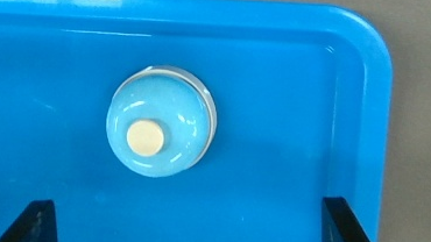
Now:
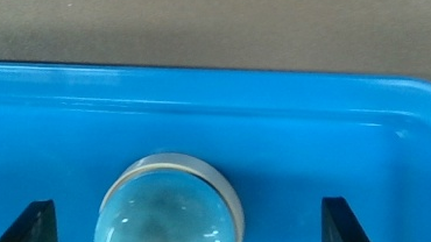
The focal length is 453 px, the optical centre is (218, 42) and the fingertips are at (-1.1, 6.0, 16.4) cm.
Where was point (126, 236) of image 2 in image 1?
[131, 114]
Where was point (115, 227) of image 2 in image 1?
[123, 109]
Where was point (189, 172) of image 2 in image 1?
[177, 76]
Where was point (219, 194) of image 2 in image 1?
[199, 94]
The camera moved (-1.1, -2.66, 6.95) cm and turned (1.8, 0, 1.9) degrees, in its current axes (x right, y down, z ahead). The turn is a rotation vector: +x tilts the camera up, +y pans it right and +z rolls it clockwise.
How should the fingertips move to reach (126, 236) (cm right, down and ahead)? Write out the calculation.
In image 1: (131, 114)
Lens distortion: small
Corrected for the turn = (131, 114) rotated by (-1.8, 0, -1.9) degrees = (133, 132)
Shift in y = 132 - 236 = -104 px
Pixels from centre = 132 - 42 = 90 px
Depth = (focal length * move down - pixels from centre * move ahead) / shift = (453 * (-2.66) - 90 * 6.95) / (-104) = (-1204.98 - 625.5) / (-104) = -1830.48 / (-104) = 17.6 cm
Right of the camera = (x - centre x) * depth / focal length = (126 - 218) * 17.6 / 453 = -3.6 cm
Down from the camera = (y - centre y) * depth / focal length = (236 - 42) * 17.6 / 453 = 7.5 cm
From the fingertips = (right, down, depth) - fingertips = (-3.6, 7.5, 17.6) - (-1.1, 6.0, 16.4) = (-2.5, 1.5, 1.2) cm
If I closed now, would that point be between the fingertips? maybe
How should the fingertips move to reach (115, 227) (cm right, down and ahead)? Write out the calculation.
In image 1: (123, 109)
Lens distortion: small
Corrected for the turn = (123, 109) rotated by (-1.8, 0, -1.9) degrees = (125, 127)
Shift in y = 127 - 227 = -100 px
Pixels from centre = 127 - 42 = 85 px
Depth = (focal length * move down - pixels from centre * move ahead) / shift = (453 * (-2.66) - 85 * 6.95) / (-100) = (-1204.98 - 590.75) / (-100) = -1795.73 / (-100) = 18.0 cm
Right of the camera = (x - centre x) * depth / focal length = (115 - 218) * 18.0 / 453 = -4.1 cm
Down from the camera = (y - centre y) * depth / focal length = (227 - 42) * 18.0 / 453 = 7.4 cm
From the fingertips = (right, down, depth) - fingertips = (-4.1, 7.4, 18.0) - (-1.1, 6.0, 16.4) = (-3.0, 1.4, 1.6) cm
If I closed now, would that point be between the fingertips? maybe
